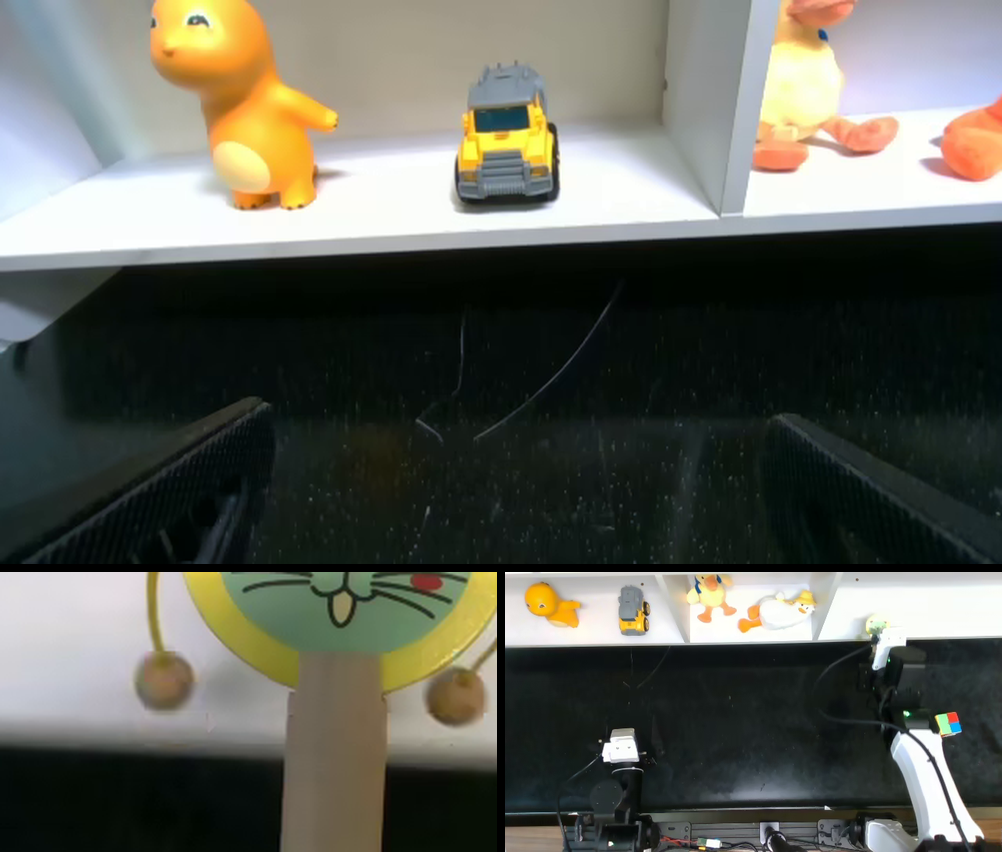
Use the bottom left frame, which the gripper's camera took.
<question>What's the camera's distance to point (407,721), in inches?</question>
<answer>7.5</answer>
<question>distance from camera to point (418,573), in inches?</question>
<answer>3.5</answer>
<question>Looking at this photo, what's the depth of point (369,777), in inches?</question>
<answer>3.5</answer>
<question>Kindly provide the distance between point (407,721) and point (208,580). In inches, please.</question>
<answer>4.4</answer>
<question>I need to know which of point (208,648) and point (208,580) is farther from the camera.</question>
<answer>point (208,648)</answer>
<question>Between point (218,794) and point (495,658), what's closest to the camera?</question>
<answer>point (495,658)</answer>
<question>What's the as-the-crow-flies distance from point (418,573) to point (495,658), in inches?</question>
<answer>5.0</answer>
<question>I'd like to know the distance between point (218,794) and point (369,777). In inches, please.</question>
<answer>7.4</answer>
